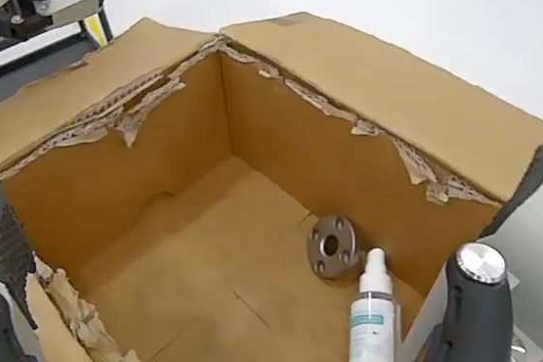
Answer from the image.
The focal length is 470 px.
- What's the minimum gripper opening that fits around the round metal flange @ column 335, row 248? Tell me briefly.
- Somewhere near 0.050 m.
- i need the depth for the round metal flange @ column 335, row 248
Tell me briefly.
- About 0.425 m from the camera.
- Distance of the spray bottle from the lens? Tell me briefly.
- The depth is 0.363 m.
